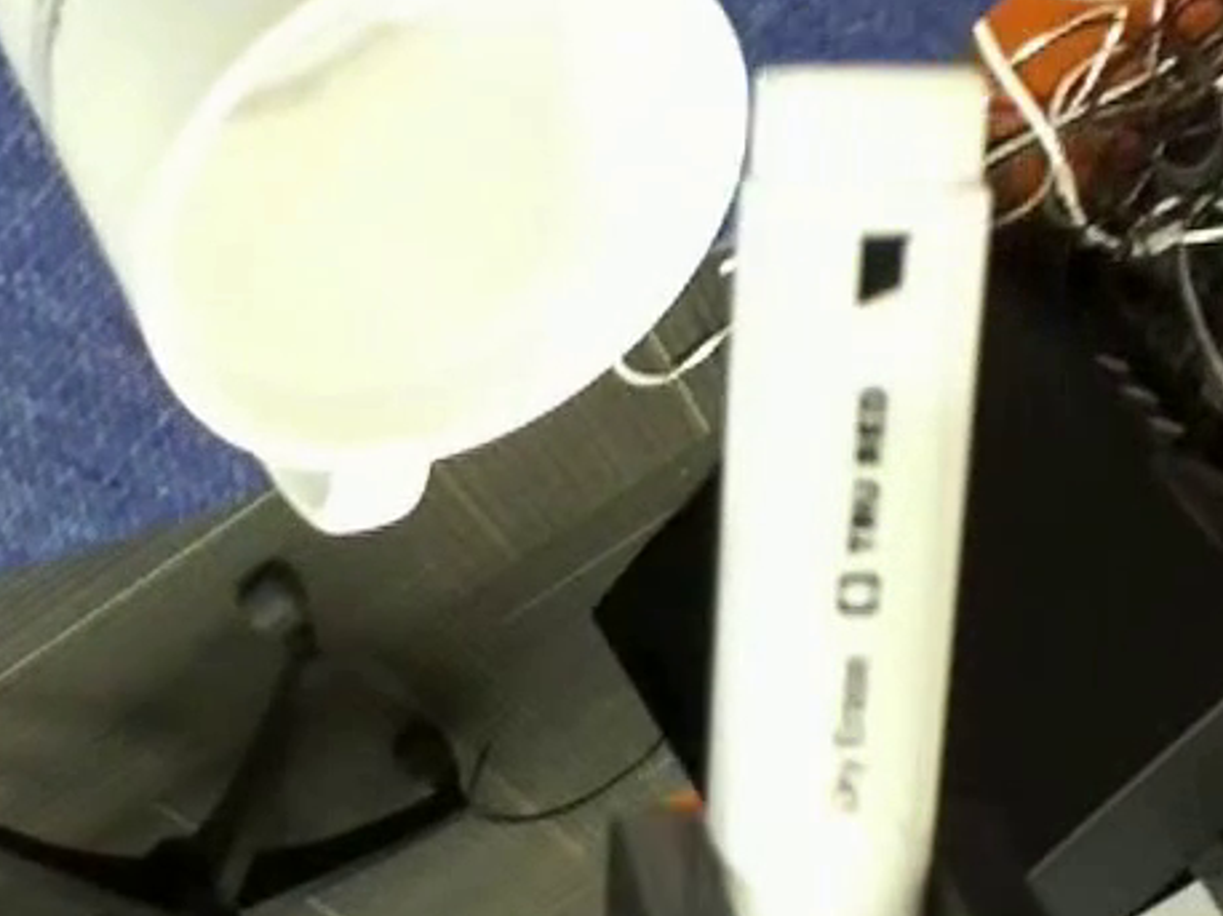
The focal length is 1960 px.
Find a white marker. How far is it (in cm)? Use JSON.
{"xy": [842, 532], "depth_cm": 14.8}
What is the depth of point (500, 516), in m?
1.809
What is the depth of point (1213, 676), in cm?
151.2
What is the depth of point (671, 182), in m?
0.280
